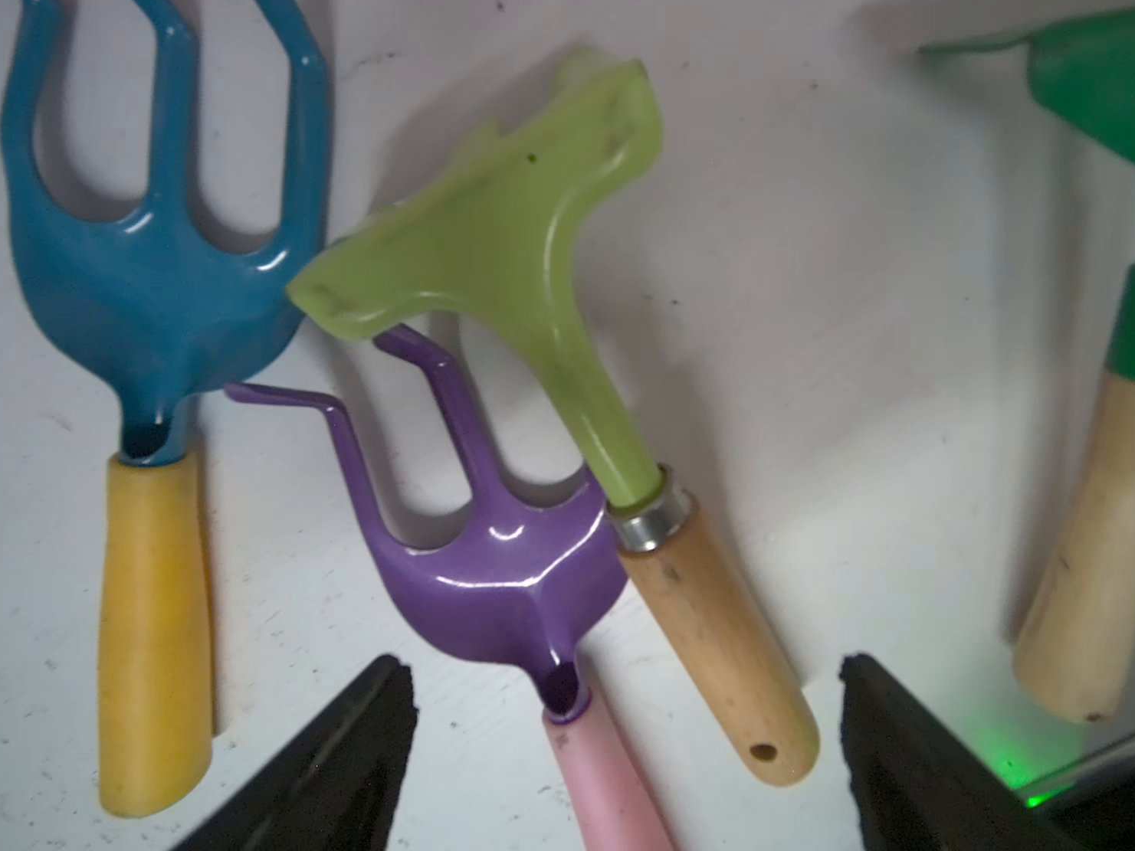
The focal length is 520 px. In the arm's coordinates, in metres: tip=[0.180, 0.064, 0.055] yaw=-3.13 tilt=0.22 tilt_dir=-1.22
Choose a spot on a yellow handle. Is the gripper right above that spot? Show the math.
Yellow handle: at (153, 597)
Spot straight below the gripper: (628, 597)
Offset right in the picture ≈ -0.122 m
Offset up in the picture ≈ -0.011 m
Picture right, in the arm's axes = (cos(yaw), sin(yaw)) = (cos(-3.13), sin(-3.13)) = (-1.000, -0.012)
Picture up, in the arm's axes = (-sin(yaw), cos(yaw)) = (0.012, -1.000)
Move = offset right × picture right + offset up × picture up = -0.122 × (-1.000, -0.012) + (-0.011) × (0.012, -1.000) = (0.122, 0.012) m
New position = tip + move = (0.180, 0.064) + (0.122, 0.012) = (0.302, 0.076) m
Length of the move = √(0.122² + 0.012²) = 0.123 m
Lined up (within 0.02 m)? 0.123 ≥ 0.02, so no
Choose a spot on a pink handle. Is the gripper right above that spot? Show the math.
Pink handle: at (613, 804)
Spot straight below the gripper: (628, 597)
Offset right in the picture ≈ -0.004 m
Offset up in the picture ≈ -0.070 m
Picture right, in the arm's axes = (cos(yaw), sin(yaw)) = (cos(-3.13), sin(-3.13)) = (-1.000, -0.012)
Picture up, in the arm's axes = (-sin(yaw), cos(yaw)) = (0.012, -1.000)
Move = offset right × picture right + offset up × picture up = -0.004 × (-1.000, -0.012) + (-0.070) × (0.012, -1.000) = (0.003, 0.070) m
New position = tip + move = (0.180, 0.064) + (0.003, 0.070) = (0.183, 0.134) m
Length of the move = √(0.003² + 0.070²) = 0.070 m
Lined up (within 0.02 m)? 0.070 ≥ 0.02, so no
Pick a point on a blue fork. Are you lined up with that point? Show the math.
Blue fork: at (174, 316)
Spot straight below the gripper: (628, 597)
Offset right in the picture ≈ -0.112 m
Offset up in the picture ≈ 0.055 m
Picture right, in the arm's axes = (cos(yaw), sin(yaw)) = (cos(-3.13), sin(-3.13)) = (-1.000, -0.012)
Picture up, in the arm's axes = (-sin(yaw), cos(yaw)) = (0.012, -1.000)
Move = offset right × picture right + offset up × picture up = -0.112 × (-1.000, -0.012) + 0.055 × (0.012, -1.000) = (0.113, -0.054) m
New position = tip + move = (0.180, 0.064) + (0.113, -0.054) = (0.293, 0.010) m
Length of the move = √(0.113² + (-0.054)²) = 0.125 m
Lined up (within 0.02 m)? 0.125 ≥ 0.02, so no
